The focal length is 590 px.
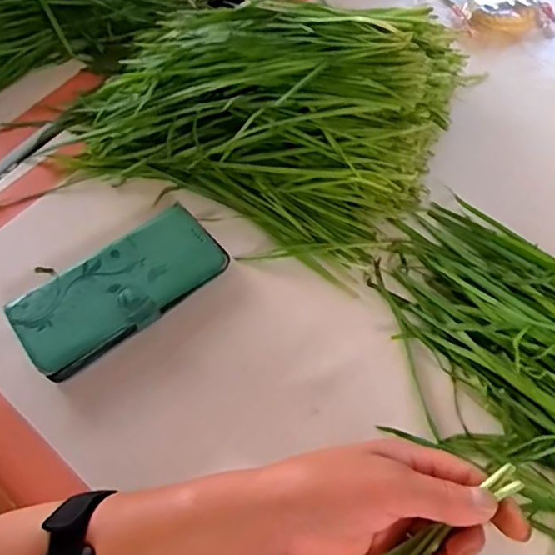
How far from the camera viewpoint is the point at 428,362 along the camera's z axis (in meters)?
0.43

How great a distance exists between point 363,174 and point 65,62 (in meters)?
0.37

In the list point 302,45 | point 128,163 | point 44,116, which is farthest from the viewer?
point 44,116

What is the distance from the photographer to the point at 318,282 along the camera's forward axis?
0.46 metres

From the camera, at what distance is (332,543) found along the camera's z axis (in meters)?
0.31

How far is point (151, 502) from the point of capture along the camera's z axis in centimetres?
33.0

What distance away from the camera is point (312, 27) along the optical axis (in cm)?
46.0

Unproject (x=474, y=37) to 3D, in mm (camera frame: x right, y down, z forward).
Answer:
(209, -255, 620)

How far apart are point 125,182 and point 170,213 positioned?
0.07m

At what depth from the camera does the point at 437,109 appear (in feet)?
1.60

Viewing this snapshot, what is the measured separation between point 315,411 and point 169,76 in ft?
1.02

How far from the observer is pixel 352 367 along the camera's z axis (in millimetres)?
430

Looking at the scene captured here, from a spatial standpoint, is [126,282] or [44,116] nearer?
[126,282]

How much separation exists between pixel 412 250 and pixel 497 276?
0.226ft

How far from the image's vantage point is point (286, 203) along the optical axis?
49.1 centimetres

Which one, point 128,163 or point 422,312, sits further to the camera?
point 128,163

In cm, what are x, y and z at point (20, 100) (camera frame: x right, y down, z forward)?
(-26.2, -18.0, 59.0)

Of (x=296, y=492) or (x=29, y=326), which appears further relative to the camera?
(x=29, y=326)

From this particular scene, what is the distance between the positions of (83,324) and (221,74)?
0.23 meters

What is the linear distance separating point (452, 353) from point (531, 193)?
0.597 ft

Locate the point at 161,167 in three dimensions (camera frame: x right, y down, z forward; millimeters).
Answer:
(-103, -97, 516)

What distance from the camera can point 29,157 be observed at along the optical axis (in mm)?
541

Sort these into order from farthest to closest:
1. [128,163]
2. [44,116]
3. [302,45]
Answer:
1. [44,116]
2. [128,163]
3. [302,45]
